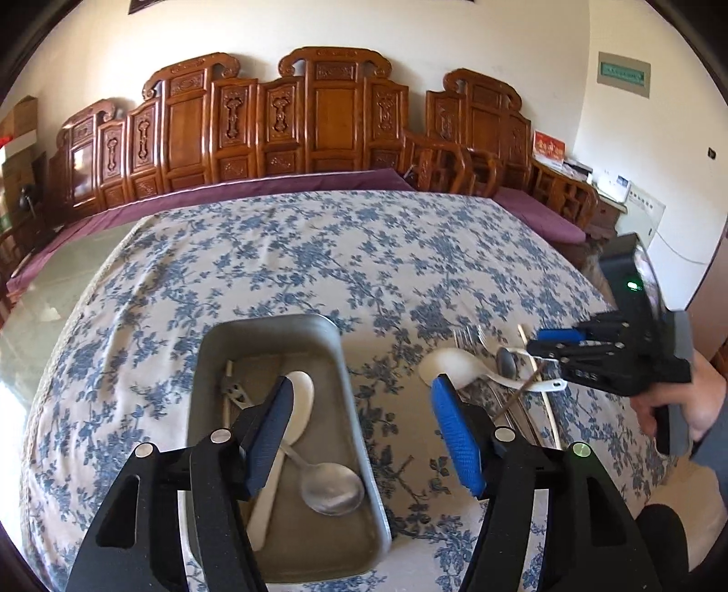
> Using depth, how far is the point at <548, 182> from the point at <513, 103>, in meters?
roughly 0.522 m
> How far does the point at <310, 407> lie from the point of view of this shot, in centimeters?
roughly 22.1 cm
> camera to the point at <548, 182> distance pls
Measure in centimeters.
roughly 120.8 cm
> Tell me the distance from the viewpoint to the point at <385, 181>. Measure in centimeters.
roughly 107.7 cm
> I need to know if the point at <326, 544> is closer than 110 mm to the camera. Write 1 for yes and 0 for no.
0
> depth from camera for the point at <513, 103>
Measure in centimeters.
roughly 111.8 cm
